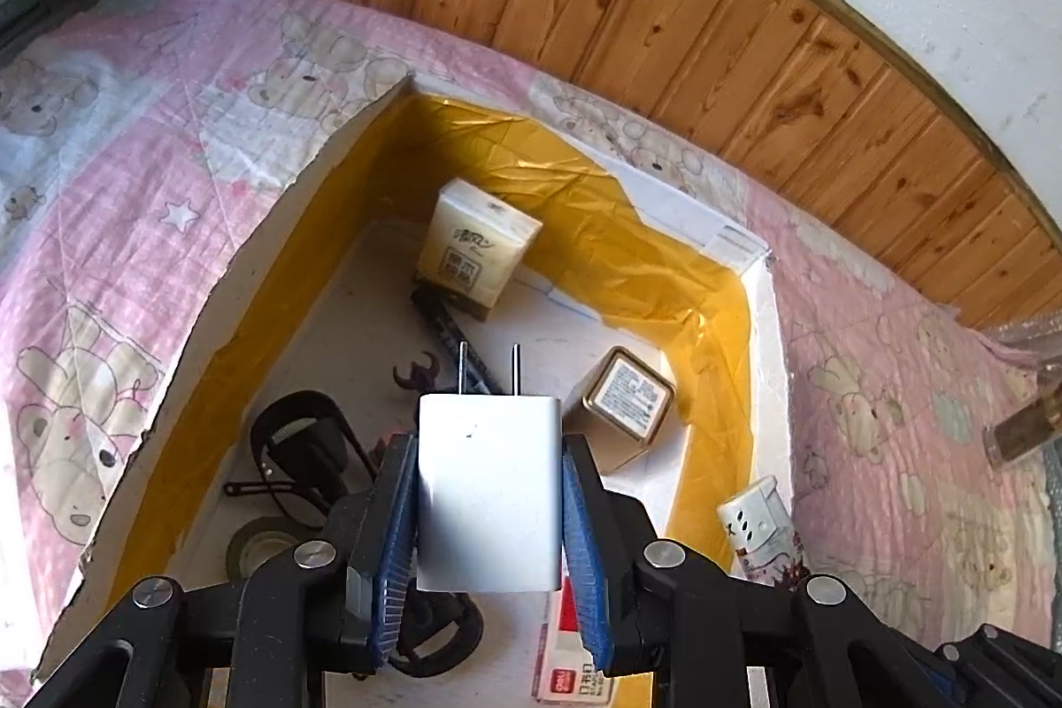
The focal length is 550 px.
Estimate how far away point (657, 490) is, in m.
0.296
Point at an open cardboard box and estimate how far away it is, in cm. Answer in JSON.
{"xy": [280, 290], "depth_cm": 23.0}
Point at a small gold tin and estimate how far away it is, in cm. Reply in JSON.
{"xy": [625, 410], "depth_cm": 27.4}
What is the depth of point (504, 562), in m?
0.102
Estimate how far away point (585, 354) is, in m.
0.349
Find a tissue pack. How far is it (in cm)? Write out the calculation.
Pixel: (479, 259)
Endpoints: (429, 222), (514, 271)
Apparent span = √((514 − 429)² + (271 − 222)²) = 98 px
Physical span ≈ 5.4 cm
Depth = focal length × physical span ÷ apparent span = 550 × 5.4 ÷ 98 = 30.3 cm
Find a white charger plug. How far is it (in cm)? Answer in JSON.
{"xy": [489, 494], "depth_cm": 10.6}
